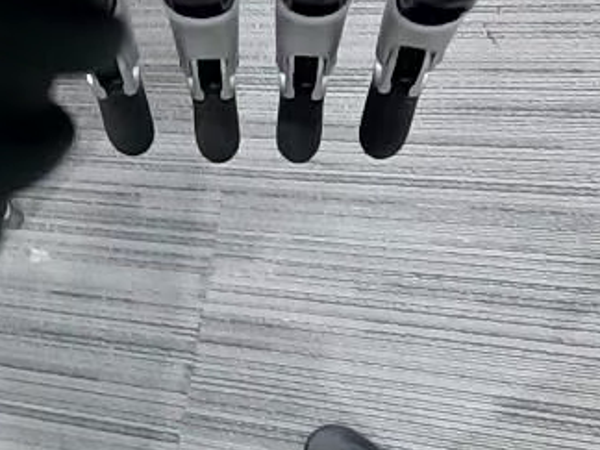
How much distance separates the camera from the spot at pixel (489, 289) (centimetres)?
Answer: Around 61.5 cm
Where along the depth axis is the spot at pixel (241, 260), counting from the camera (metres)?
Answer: Around 0.655 m
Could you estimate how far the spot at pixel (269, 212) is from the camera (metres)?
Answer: Around 0.671 m
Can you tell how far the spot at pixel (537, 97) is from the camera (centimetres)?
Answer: Around 67.9 cm
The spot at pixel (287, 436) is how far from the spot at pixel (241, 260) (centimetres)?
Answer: Around 19.6 cm
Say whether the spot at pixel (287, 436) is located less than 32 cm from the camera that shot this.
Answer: No
